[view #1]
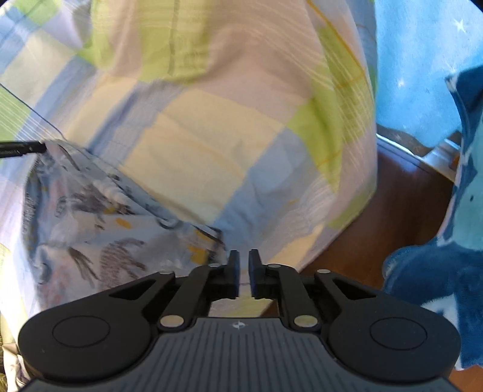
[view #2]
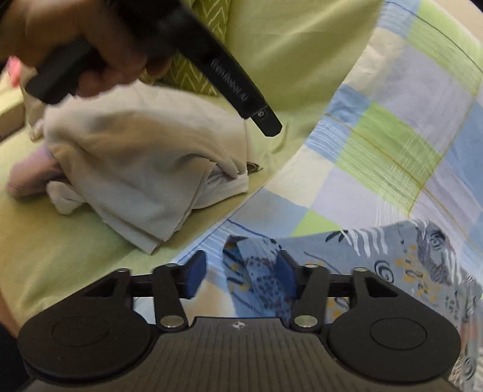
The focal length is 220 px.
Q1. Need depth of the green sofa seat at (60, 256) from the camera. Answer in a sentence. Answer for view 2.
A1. The green sofa seat at (60, 256) sits about 0.158 m away.

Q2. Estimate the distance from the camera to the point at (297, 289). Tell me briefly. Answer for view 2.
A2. Close to 0.089 m.

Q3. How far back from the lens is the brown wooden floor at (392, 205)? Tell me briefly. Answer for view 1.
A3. Depth: 0.508 m.

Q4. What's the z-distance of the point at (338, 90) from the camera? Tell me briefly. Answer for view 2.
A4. About 0.336 m.

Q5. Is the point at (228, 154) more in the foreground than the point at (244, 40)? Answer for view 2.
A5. Yes.

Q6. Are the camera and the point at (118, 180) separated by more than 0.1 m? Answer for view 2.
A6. Yes.

